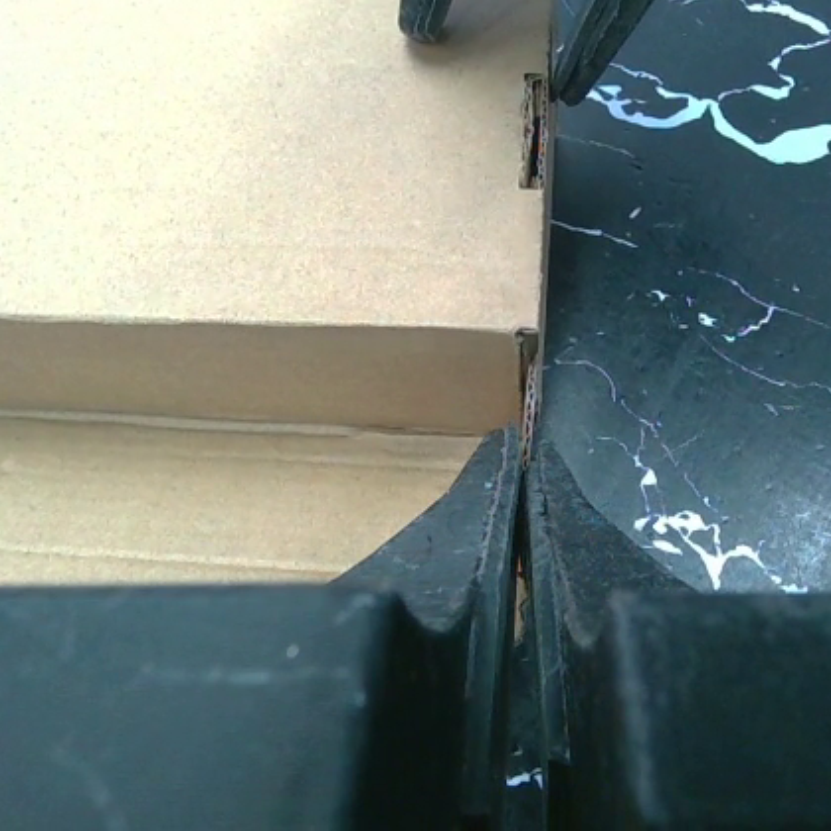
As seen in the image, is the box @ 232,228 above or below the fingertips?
Above

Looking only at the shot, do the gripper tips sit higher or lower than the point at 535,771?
Higher

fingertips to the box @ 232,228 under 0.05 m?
No

